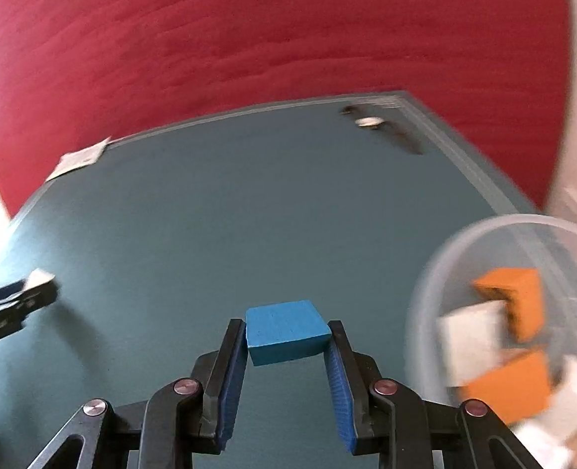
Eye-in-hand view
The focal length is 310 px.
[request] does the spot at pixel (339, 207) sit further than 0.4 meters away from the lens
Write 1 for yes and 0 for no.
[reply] 0
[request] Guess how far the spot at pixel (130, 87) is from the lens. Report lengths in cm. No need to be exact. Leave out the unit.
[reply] 54
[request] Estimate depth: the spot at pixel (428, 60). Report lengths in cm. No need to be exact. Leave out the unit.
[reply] 50
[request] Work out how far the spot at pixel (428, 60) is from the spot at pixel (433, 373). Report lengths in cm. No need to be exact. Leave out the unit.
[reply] 60
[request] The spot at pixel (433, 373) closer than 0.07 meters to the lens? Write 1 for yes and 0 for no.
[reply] 0
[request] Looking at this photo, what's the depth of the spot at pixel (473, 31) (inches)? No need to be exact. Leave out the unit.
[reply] 17
